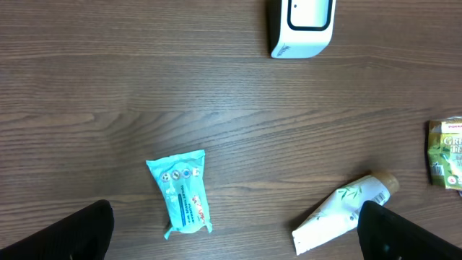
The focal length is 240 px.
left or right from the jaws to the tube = Right.
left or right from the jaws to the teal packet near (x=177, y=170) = Left.
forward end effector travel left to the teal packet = 0.217 m.
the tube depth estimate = 0.391 m.
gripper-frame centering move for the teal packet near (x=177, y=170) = 0.082 m left / 0.134 m down.
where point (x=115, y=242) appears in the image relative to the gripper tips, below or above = Below.
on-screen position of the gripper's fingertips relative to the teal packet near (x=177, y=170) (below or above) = Below.
